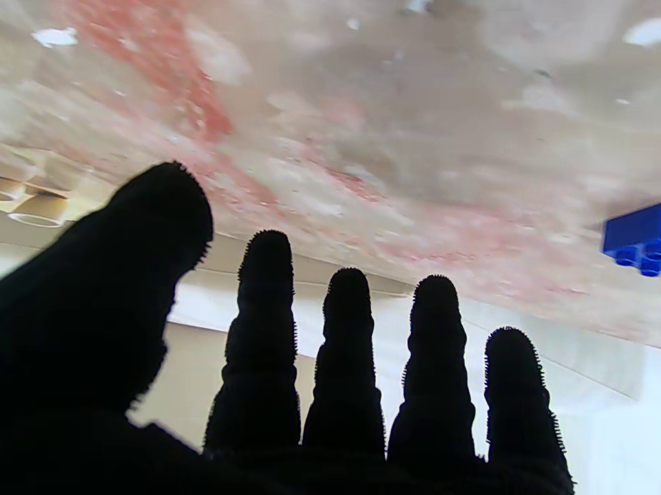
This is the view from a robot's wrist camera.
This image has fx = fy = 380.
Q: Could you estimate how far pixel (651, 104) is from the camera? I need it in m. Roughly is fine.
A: 0.13m.
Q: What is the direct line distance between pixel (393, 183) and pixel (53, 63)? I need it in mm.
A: 228mm.
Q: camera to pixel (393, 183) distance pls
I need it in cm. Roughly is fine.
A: 24cm.
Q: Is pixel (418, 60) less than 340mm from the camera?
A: Yes.
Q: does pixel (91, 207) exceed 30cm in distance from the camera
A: Yes.
